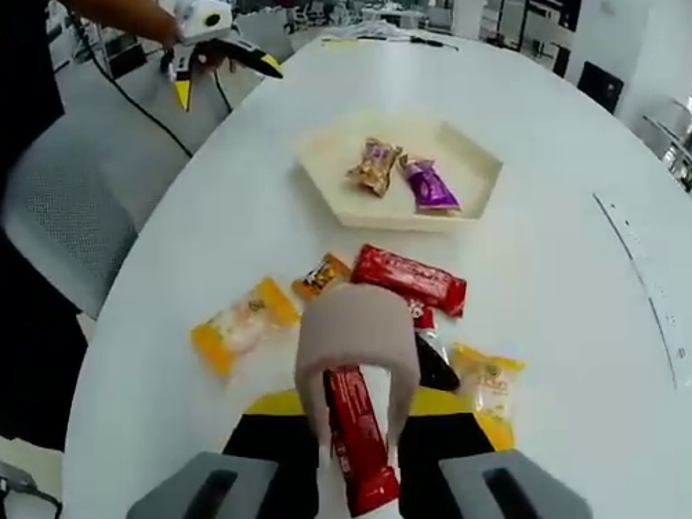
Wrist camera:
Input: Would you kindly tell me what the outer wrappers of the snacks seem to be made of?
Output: Thin, shiny plastic film
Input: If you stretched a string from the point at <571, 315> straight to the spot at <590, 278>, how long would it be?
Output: about 6.3 cm
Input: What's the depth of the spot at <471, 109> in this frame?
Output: about 45.3 cm
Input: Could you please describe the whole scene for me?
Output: A gripper reaches over a long white table with rounded edges, where several wrapped snacks are scattered and a shallow hexagonal tray holds two more. On the left, a person in dark clothing beside a grey chair holds a white device with black and yellow jaws. The background looks like a bright office with desks and chairs.
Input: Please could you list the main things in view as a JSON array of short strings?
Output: ["white table", "hexagonal tray", "gold-wrapped snack", "purple-wrapped snack", "red-wrapped snacks", "yellow and clear snack packets", "small orange packet", "gripper", "handheld device with black and yellow jaws", "person's arm", "grey chair"]
